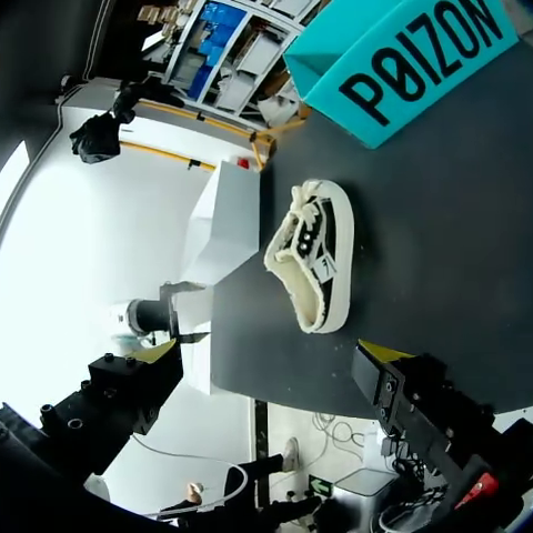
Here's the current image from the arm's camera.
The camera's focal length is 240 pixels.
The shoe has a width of 5.5 inches.
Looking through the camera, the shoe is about 13.0 inches away.
